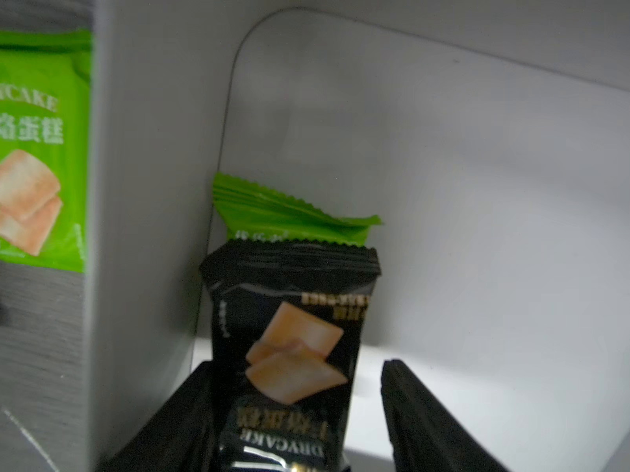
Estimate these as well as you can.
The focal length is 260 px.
fingertip-to-bright green packet @ column 17, row 77 lateral offset (centimetres; count right as positive): -8.1
tool-frame up/down offset to the bright green packet @ column 17, row 77 (centimetres; count up as positive): 9.1
the bright green packet @ column 17, row 77 forward separation from fingertips along the approach axis (centimetres): 2.6
